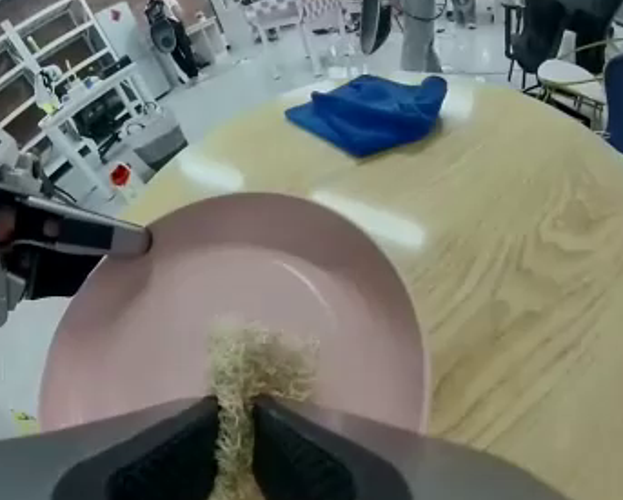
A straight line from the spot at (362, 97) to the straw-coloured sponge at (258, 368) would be 31.2 cm long.
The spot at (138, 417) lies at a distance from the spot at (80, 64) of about 442.9 cm.
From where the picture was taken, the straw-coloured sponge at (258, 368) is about 10.4 cm away.
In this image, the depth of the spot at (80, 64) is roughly 237.0 cm.
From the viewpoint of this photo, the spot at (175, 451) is 6.1 cm away.
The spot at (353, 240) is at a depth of 17.6 cm.
